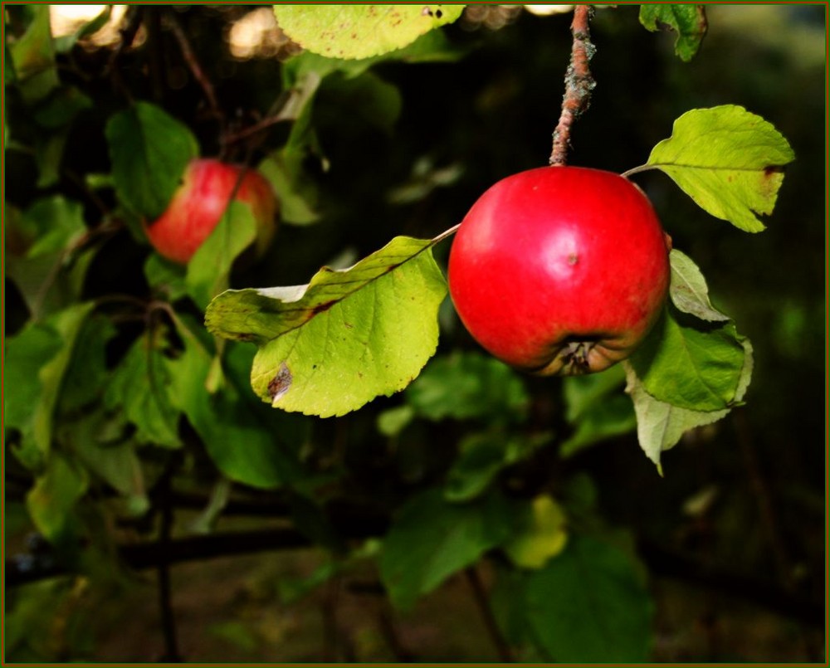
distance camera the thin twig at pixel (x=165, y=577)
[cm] 69.8 centimeters
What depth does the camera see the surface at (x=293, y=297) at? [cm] 37.2 centimeters
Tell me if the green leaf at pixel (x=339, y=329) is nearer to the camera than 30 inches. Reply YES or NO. YES
